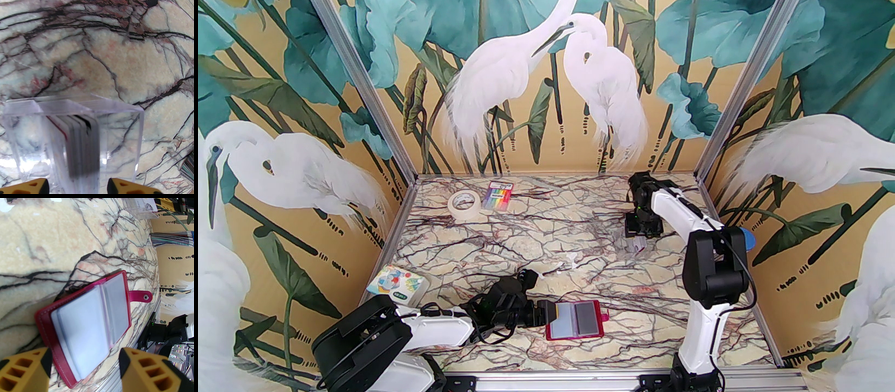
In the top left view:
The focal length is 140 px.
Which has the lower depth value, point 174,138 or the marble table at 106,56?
the marble table at 106,56
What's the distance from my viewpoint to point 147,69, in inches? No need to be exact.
about 6 inches
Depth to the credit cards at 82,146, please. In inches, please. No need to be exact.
about 3 inches
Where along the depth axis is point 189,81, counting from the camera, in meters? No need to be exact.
about 0.17 meters
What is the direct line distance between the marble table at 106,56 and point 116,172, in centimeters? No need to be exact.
about 15 centimeters
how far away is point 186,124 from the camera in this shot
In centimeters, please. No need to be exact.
about 19 centimeters
